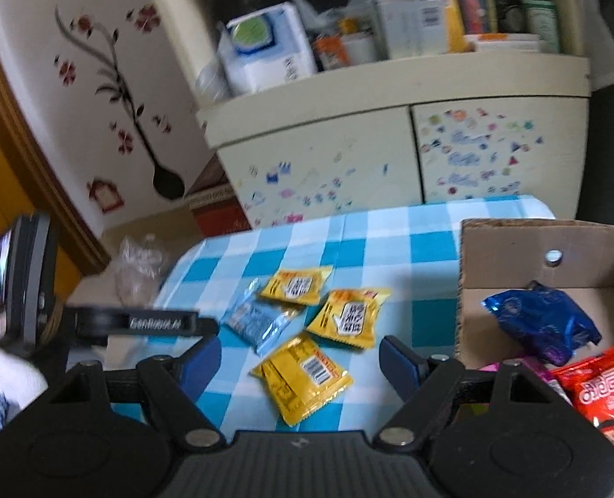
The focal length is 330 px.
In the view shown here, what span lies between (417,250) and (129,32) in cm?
98.0

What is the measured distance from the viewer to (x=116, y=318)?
0.570 feet

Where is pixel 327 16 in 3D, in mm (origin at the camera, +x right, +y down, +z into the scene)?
(30, -323, 375)

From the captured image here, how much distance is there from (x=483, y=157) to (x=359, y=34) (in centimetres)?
22.1

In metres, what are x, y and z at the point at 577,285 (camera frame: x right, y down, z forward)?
(0.262, 0.031, 0.239)

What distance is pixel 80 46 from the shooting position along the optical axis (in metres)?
0.735

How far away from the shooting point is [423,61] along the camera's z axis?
319 millimetres

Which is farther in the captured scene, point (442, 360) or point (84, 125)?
point (84, 125)

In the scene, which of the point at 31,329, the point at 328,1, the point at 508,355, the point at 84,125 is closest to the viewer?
the point at 31,329

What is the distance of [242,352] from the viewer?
329mm

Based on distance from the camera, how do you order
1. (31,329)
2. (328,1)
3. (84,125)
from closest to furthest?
(31,329)
(328,1)
(84,125)

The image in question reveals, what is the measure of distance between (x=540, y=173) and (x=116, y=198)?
130.7 cm

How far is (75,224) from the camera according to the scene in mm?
1086

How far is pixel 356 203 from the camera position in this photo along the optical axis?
456mm

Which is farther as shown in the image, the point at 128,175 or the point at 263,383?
the point at 128,175

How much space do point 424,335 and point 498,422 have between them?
24.0 cm

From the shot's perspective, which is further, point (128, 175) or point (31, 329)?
point (128, 175)

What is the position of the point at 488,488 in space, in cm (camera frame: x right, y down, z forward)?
(3.0, 3.9, 3.7)

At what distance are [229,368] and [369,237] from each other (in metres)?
0.232

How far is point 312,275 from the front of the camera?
36.3 cm

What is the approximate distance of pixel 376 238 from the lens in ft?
1.340

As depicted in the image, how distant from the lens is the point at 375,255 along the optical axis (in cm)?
38.3

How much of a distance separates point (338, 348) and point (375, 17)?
0.362 metres
